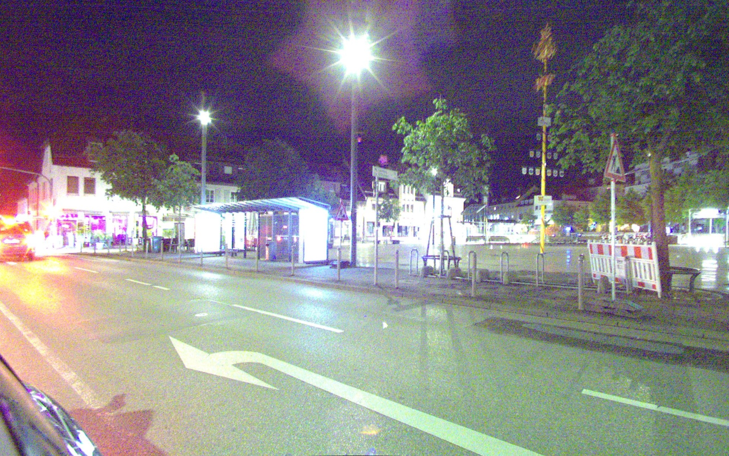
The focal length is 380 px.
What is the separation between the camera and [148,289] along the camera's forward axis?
9466 millimetres

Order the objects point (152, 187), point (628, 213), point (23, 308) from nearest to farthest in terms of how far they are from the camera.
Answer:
point (23, 308) → point (152, 187) → point (628, 213)

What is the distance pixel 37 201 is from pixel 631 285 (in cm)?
5313

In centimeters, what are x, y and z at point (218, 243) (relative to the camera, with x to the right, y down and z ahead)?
(-763, 89, 2065)

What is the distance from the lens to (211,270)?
14.1 metres

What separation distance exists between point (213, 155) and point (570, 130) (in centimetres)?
4065

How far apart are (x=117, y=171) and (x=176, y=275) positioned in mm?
15848

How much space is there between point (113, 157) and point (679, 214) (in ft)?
200

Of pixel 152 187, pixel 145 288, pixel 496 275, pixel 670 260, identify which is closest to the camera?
pixel 670 260

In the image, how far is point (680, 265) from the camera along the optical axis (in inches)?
333

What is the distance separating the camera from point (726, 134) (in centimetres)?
760

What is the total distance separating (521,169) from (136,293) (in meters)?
20.9

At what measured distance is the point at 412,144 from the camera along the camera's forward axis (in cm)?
1125

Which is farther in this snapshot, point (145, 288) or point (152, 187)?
point (152, 187)

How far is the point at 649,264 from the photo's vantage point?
786 centimetres

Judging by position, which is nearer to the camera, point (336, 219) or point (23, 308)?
point (23, 308)

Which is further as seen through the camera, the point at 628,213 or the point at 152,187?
the point at 628,213

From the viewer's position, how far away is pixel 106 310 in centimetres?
704

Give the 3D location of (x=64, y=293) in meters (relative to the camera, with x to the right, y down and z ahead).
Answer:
(-6.91, 1.53, 8.90)

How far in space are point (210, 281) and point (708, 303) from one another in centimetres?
1155

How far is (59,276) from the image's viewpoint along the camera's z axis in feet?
41.1

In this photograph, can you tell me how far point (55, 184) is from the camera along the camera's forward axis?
33084 mm

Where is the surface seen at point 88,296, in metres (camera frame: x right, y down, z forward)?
(-6.11, 1.53, 8.56)
